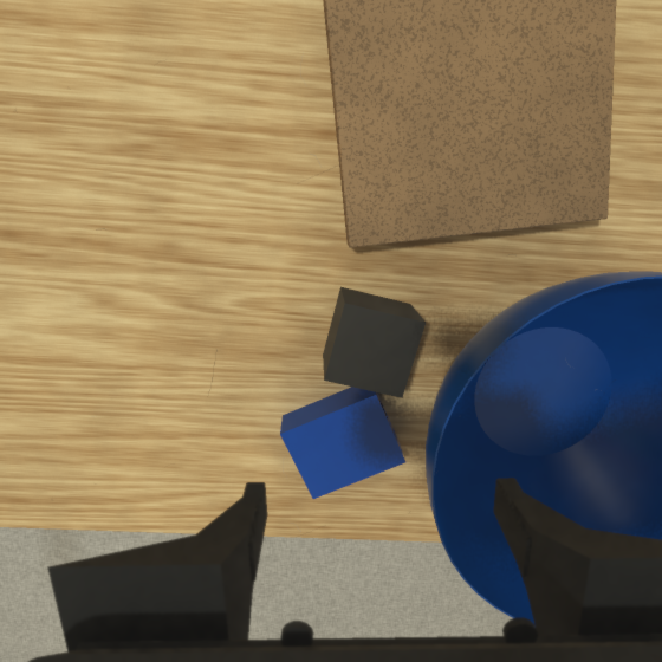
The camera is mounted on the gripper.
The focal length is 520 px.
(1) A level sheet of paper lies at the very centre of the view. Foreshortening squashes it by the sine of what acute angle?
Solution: about 74 deg
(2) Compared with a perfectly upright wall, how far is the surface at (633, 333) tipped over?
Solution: about 40 deg
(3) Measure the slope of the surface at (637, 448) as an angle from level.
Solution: about 50 deg
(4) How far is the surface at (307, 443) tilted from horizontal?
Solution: about 0 deg
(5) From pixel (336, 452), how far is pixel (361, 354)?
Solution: about 9.1 cm
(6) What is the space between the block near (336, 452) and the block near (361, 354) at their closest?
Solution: about 1.1 cm
